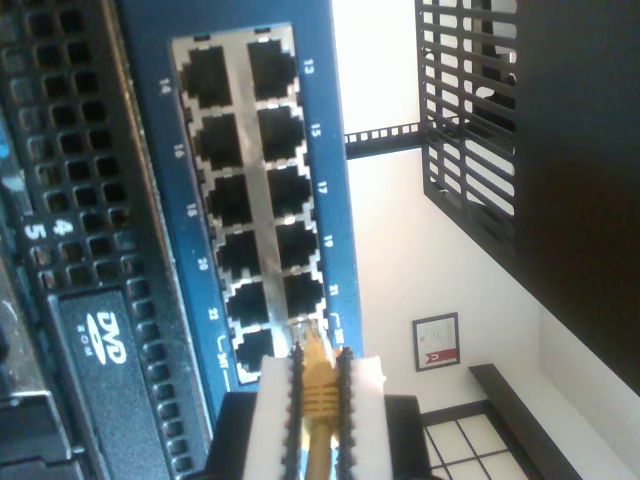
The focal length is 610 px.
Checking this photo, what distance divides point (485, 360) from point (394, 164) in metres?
1.762

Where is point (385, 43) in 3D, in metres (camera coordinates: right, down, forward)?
(0.248, -0.831, 2.621)

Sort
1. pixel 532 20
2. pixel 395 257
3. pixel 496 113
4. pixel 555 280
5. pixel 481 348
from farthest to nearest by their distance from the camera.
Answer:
pixel 481 348
pixel 395 257
pixel 496 113
pixel 555 280
pixel 532 20

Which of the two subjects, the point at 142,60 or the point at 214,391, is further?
the point at 214,391

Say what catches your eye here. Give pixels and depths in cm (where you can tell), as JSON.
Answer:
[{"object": "cable", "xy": [317, 385]}, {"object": "blue switch", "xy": [330, 210], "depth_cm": 14.7}]

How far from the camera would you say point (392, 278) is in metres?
3.783

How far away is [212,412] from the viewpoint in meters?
0.161

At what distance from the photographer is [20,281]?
0.129 m

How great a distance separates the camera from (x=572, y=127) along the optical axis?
321 mm

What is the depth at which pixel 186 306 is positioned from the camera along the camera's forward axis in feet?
0.485

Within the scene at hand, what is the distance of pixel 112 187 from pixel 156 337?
3.6 cm

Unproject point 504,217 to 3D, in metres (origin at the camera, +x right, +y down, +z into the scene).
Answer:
(0.123, -0.014, 0.426)

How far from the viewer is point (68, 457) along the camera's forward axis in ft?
0.476

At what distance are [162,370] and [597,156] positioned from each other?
24.6cm

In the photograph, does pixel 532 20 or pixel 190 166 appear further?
pixel 532 20

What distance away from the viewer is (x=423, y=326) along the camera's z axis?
4.103 m

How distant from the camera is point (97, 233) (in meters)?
0.127

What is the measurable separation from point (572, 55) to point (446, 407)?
406.8 centimetres
